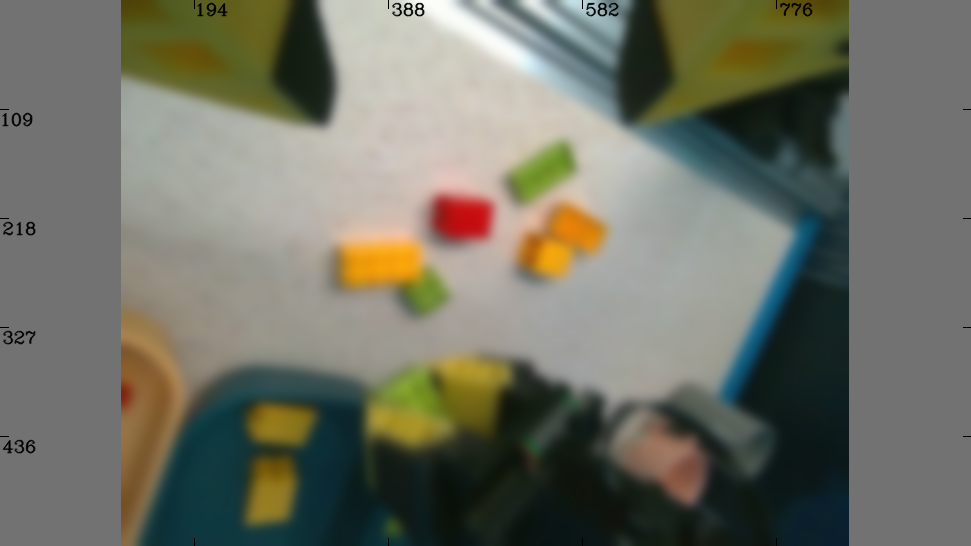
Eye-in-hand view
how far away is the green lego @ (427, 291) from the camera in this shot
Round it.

0.38 meters or so.

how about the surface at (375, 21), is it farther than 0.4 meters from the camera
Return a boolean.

false

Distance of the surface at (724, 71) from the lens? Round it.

Close to 0.07 meters.

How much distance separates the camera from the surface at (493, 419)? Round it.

It's 0.22 meters away.

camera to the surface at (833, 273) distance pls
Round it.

The depth is 0.68 meters.

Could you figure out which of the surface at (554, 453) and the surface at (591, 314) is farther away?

The surface at (591, 314), it's more distant.

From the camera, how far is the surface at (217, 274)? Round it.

About 0.32 meters from the camera.

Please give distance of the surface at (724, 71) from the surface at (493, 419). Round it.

0.18 meters or so.

